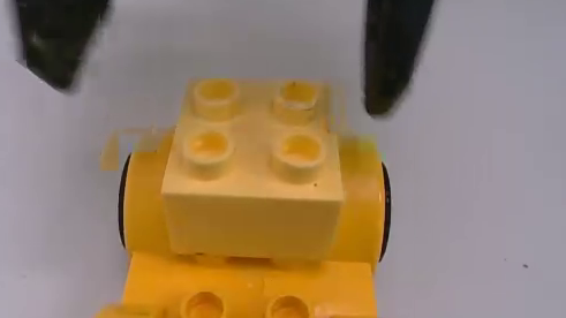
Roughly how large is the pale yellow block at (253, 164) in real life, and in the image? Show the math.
Real span ~ 3.8 cm
Opposite edges: (251, 257), (256, 81)
Apparent span = sqrt((256 - 251)**2 + (257 - 81)**2) = 176 px
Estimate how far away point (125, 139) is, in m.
0.142
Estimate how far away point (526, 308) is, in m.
0.110
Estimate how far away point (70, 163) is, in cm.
13.8
